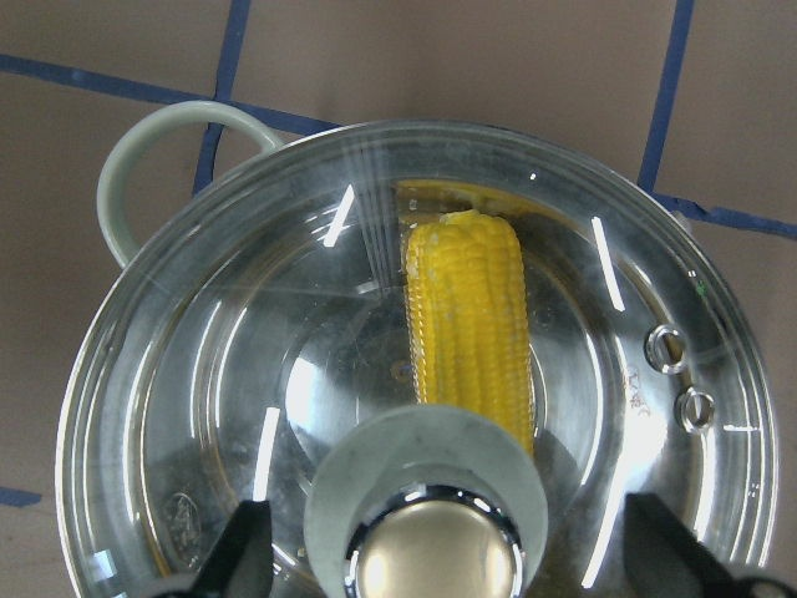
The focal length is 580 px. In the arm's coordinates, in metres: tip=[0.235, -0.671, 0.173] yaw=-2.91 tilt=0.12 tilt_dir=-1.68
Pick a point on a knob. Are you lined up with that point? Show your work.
Knob: at (431, 497)
Where the gripper would land: (443, 507)
Error right in the picture ≈ -0.005 m
Error up in the picture ≈ 0.012 m
Picture right, in the arm's axes = (cos(yaw), sin(yaw)) = (cos(-2.91), sin(-2.91)) = (-0.973, -0.230)
Picture up, in the arm's axes = (-sin(yaw), cos(yaw)) = (0.230, -0.973)
Move = error right · picture right + error up · picture up = -0.005 · (-0.973, -0.230) + 0.012 · (0.230, -0.973) = (0.008, -0.011) m
New position = tip + move = (0.235, -0.671) + (0.008, -0.011) = (0.243, -0.682) m
Distance to move = √(0.008² + (-0.011)²) = 0.014 m
Lined up (within 0.02 m)? 0.014 < 0.02, so yes
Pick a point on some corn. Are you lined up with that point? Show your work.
Corn: at (467, 324)
Where the gripper would land: (443, 507)
Error right in the picture ≈ 0.018 m
Error up in the picture ≈ 0.047 m
Picture right, in the arm's axes = (cos(yaw), sin(yaw)) = (cos(-2.91), sin(-2.91)) = (-0.973, -0.230)
Picture up, in the arm's axes = (-sin(yaw), cos(yaw)) = (0.230, -0.973)
Move = error right · picture right + error up · picture up = 0.018 · (-0.973, -0.230) + 0.047 · (0.230, -0.973) = (-0.007, -0.050) m
New position = tip + move = (0.235, -0.671) + (-0.007, -0.050) = (0.228, -0.721) m
Distance to move = √((-0.007)² + (-0.050)²) = 0.050 m
Lined up (within 0.02 m)? 0.050 ≥ 0.02, so no
